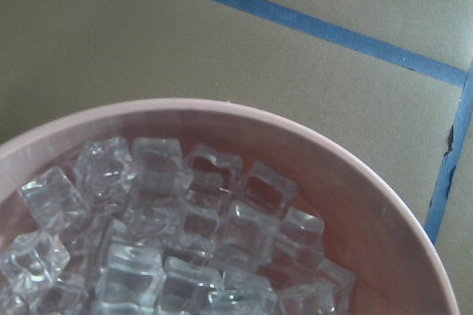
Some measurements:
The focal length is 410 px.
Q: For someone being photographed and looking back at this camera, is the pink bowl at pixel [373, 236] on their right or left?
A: left
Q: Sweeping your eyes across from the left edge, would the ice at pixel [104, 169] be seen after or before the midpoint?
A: before
